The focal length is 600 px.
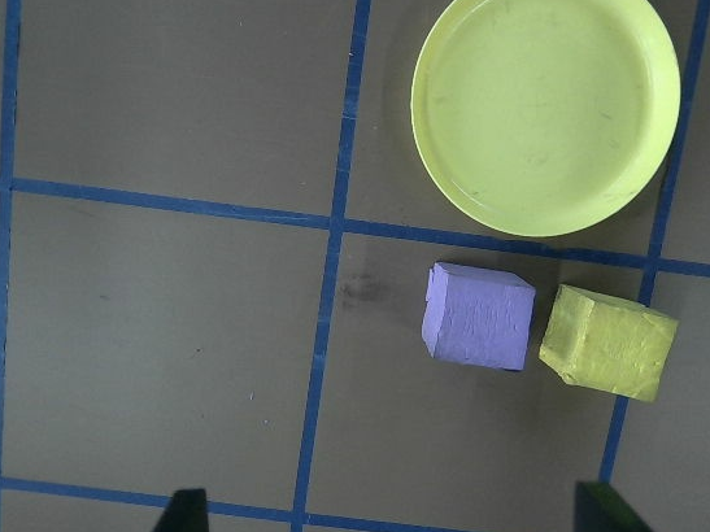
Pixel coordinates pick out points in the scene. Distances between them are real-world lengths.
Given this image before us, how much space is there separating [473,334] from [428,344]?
0.036 metres

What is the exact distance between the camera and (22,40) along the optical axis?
41.6 cm

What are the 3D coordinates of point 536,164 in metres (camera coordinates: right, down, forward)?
(0.130, -0.073, 0.434)

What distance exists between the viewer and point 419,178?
1.434 ft

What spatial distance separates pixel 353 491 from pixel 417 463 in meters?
0.056

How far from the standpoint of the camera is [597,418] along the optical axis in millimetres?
470

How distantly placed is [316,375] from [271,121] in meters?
0.193

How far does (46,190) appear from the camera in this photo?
1.421 feet

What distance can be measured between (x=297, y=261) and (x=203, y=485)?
198 mm

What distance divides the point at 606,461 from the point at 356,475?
0.199 metres

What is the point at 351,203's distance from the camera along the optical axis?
0.439 metres

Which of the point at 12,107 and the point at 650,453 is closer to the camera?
the point at 12,107

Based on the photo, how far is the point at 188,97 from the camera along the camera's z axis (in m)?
0.425

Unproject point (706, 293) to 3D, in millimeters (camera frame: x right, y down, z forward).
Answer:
(265, 21, 455)

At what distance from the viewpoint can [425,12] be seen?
419 mm

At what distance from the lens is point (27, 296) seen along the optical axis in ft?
1.463

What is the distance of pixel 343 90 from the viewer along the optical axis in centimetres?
42.6

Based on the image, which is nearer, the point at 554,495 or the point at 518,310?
the point at 518,310

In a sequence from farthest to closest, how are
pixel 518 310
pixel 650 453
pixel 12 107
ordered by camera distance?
pixel 650 453 > pixel 12 107 > pixel 518 310

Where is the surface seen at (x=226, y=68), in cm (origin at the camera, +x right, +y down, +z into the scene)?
(-9.0, -13.9, 42.2)

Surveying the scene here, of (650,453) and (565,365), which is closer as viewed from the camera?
(565,365)

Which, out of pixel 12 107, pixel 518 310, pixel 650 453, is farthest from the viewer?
pixel 650 453

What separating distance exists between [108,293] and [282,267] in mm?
132
